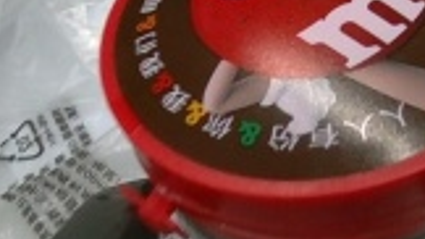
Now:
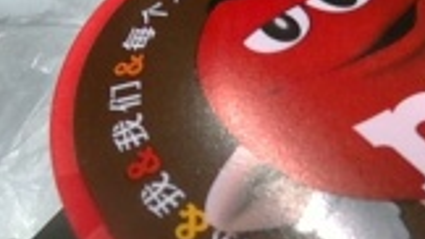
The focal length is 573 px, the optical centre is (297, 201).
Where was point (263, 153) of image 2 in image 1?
moved
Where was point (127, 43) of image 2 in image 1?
moved
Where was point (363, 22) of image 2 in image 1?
moved
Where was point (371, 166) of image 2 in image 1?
moved
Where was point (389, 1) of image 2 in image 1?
moved
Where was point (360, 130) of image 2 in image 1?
moved
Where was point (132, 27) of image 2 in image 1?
moved
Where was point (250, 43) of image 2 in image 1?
moved
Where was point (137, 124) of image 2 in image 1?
moved
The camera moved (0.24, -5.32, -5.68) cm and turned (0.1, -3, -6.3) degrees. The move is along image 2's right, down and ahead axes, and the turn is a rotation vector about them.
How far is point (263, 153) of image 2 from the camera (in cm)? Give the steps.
Match in image 1: it moved, so can't triangulate
Depth by eye ≈ 6.4 cm
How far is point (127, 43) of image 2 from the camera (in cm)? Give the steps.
Match in image 1: it moved, so can't triangulate
Depth by eye ≈ 7.3 cm
